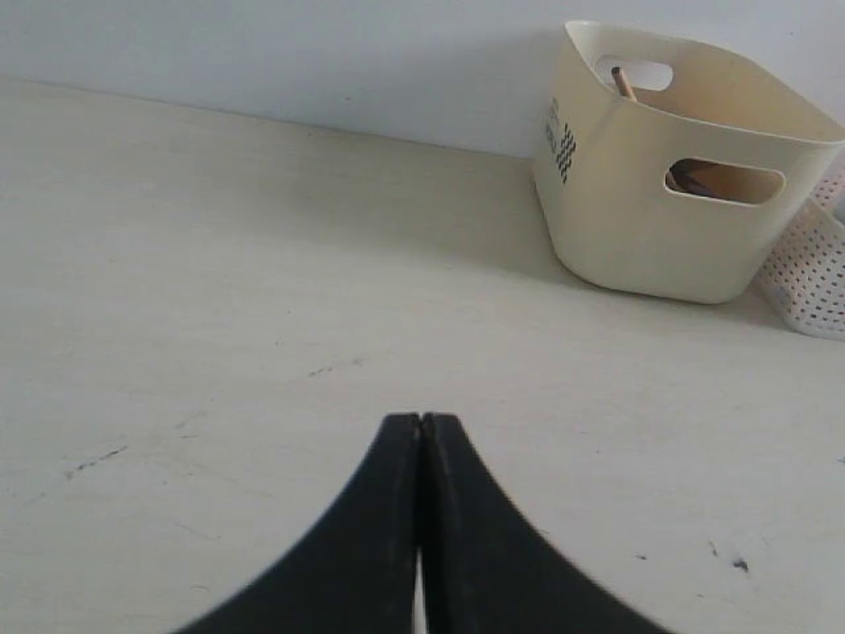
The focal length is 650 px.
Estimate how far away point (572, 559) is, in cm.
30.3
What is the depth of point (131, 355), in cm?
36.2
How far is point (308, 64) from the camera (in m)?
0.622
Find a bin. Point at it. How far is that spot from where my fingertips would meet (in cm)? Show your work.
Where the fingertips would meet: at (428, 460), depth ≈ 12.0 cm
Bin: at (660, 225), depth ≈ 45.2 cm
Forward = object depth − fingertip depth = 45.2 − 12.0 = 33.2 cm
Right of the fingertips ≈ 16.5 cm
Down from the fingertips ≈ -7.5 cm
Distance = √(forward² + right² + down²) = √(33.2² + 16.5² + (-7.5)²) = 37.8 cm
